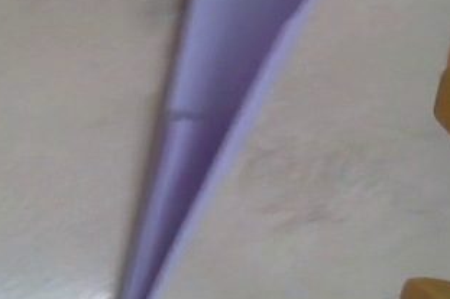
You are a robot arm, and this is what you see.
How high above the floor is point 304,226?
0 millimetres
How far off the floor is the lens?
160 millimetres
